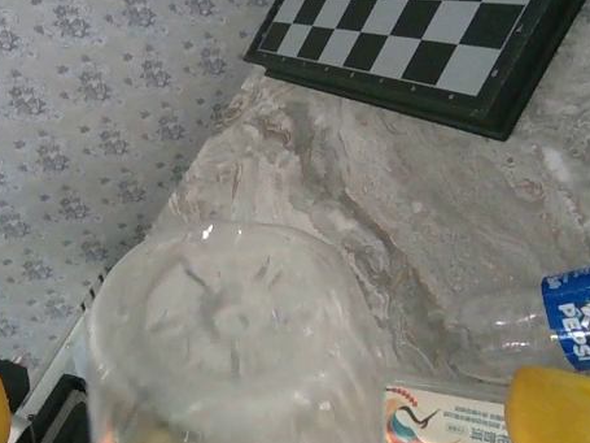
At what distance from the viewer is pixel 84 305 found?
813 millimetres

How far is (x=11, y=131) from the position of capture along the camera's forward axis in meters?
0.62

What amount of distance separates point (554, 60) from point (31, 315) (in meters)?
0.77

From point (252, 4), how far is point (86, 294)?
52.3 cm

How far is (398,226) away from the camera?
1.526 ft

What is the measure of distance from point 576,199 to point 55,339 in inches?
30.69

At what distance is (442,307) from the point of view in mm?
414

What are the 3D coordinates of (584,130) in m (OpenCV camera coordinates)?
(0.212, -0.067, 0.386)

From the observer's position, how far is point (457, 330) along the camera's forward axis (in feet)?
1.31

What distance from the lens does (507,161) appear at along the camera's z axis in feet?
1.37

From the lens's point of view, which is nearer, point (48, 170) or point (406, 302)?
point (406, 302)

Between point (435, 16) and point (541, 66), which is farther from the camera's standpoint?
point (435, 16)

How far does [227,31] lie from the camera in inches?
28.01

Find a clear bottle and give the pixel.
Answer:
[227, 373]

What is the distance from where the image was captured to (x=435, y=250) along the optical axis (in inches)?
17.08

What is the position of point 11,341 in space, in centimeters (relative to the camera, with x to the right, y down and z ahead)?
(-45.4, 19.2, 77.9)

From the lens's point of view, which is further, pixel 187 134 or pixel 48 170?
pixel 187 134

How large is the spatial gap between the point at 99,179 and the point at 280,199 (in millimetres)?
309
